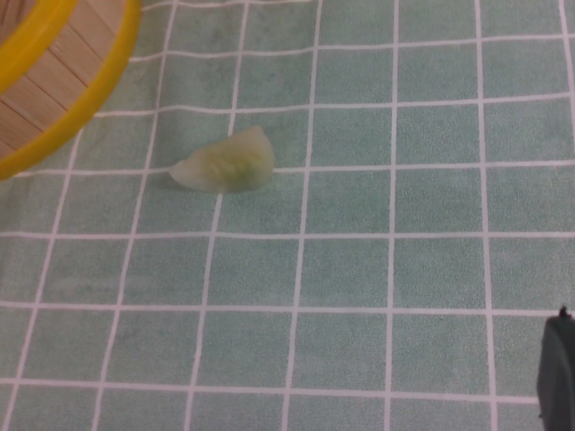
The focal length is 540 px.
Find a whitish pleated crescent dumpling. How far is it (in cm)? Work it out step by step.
Pixel: (230, 166)
Edges: (213, 143), (234, 192)
Span in the image = sqrt((234 - 213)**2 + (192 - 143)**2) = 53 px
Actual span ~ 3.0 cm
Distance = focal length * actual span / span in the image = 540 * 3.0 / 53 = 30.6 cm
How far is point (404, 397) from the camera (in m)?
0.26
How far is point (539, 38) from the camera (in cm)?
31.6
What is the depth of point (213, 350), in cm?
27.9
